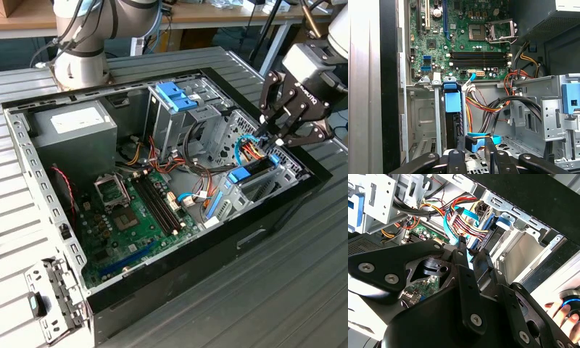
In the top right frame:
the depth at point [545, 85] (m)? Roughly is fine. 0.25 m.
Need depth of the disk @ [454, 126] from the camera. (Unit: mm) 199 mm.
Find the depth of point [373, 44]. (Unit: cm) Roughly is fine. 33 cm.
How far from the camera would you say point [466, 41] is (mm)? 352 mm.
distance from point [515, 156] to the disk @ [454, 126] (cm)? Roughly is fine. 14 cm.
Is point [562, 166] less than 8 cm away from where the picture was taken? No.
